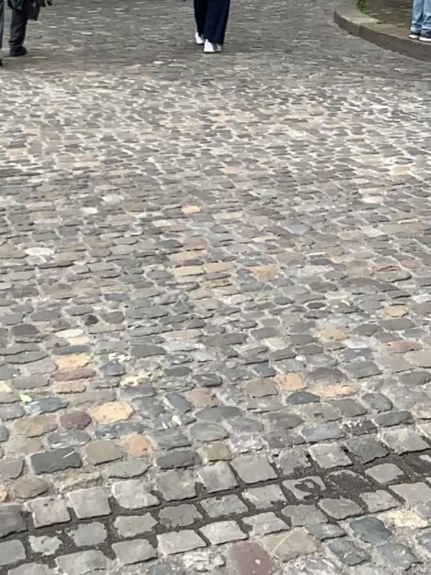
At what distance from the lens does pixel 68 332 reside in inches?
134

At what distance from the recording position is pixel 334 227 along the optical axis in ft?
14.8

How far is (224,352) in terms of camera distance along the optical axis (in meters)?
3.31

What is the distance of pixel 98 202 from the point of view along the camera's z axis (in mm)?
4778

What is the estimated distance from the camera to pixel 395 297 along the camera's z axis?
149 inches

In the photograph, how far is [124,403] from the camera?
9.78 ft

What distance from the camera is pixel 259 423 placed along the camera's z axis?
9.56ft

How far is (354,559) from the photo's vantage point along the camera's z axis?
234cm

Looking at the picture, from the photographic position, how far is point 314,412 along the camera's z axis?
298cm
